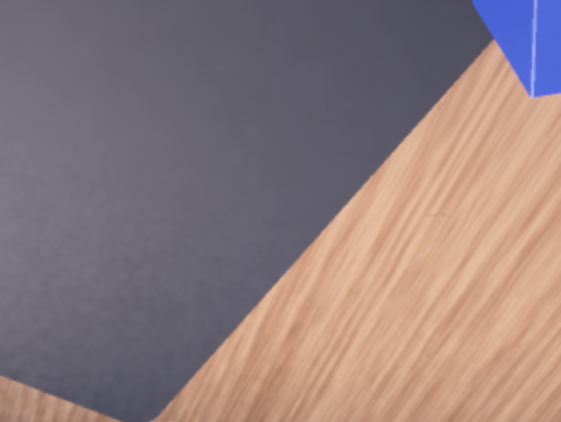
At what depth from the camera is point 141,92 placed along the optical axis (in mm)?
286

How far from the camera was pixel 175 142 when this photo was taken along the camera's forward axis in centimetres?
29.9

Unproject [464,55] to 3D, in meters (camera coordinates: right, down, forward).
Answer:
(0.057, -0.048, 0.290)

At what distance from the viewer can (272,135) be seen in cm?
30.1

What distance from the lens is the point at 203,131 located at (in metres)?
0.30

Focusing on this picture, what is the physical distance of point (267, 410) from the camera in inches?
15.19

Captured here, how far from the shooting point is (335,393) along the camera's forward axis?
0.38 meters

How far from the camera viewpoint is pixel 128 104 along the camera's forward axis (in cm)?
28.9

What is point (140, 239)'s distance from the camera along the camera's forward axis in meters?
0.32

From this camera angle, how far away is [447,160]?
12.39 inches
